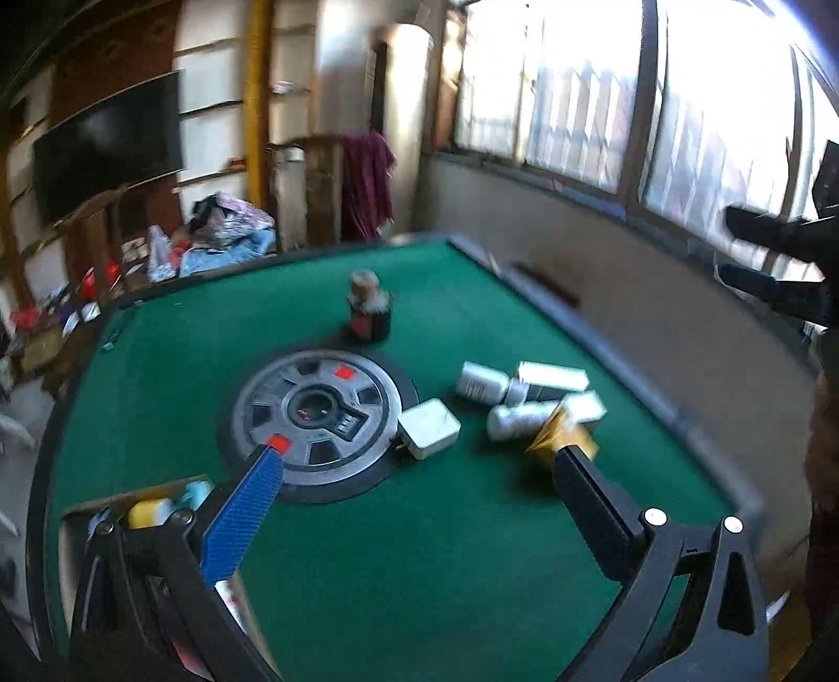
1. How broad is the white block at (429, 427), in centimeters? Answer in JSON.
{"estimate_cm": 5.5}
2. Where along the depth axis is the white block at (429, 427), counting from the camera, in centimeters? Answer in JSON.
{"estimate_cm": 30.1}
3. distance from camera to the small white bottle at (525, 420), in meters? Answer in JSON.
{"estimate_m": 0.309}
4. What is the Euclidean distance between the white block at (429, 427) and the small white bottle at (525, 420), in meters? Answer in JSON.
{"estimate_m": 0.098}
